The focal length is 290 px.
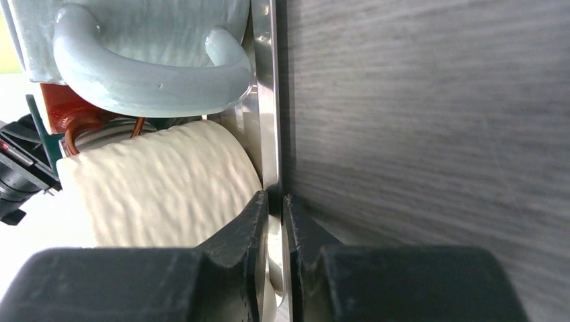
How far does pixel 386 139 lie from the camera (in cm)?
10.1

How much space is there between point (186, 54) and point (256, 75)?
3.1 centimetres

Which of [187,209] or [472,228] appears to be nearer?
[472,228]

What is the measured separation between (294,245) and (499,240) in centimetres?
5.9

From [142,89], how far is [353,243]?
10.1cm

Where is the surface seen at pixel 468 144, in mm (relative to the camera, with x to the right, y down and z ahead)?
(53, -6, 82)

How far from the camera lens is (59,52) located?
0.273ft

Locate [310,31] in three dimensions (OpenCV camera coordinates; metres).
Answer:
(0.011, -0.052, 0.113)

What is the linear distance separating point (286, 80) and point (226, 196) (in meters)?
0.06

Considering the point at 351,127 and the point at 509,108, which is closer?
the point at 509,108

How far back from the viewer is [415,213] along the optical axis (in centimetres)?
10.0

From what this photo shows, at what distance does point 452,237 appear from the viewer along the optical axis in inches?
3.63

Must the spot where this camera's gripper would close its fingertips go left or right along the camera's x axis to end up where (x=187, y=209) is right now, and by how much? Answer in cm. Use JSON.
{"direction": "left", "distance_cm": 3.9}

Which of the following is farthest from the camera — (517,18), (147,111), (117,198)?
(117,198)

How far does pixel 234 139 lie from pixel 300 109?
45 millimetres

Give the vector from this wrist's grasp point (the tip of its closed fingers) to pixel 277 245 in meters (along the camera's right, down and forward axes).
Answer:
(0.001, 0.026, 0.009)

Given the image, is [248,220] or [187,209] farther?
[187,209]

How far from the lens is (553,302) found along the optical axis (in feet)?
0.25

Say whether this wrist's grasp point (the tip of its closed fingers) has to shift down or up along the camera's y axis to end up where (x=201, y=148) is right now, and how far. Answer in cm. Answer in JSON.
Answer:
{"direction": "up", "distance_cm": 2.6}

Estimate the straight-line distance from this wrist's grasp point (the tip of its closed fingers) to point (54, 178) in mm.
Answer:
372

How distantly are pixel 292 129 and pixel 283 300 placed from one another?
9.9 centimetres

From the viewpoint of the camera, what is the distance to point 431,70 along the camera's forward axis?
84mm

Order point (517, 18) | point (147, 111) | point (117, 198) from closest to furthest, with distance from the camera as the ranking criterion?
1. point (517, 18)
2. point (147, 111)
3. point (117, 198)

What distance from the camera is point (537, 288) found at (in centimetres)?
7.8

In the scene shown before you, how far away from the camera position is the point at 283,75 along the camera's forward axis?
128 mm

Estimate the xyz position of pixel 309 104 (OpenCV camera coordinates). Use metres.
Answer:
(0.012, -0.025, 0.123)

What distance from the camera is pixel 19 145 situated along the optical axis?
1.154ft
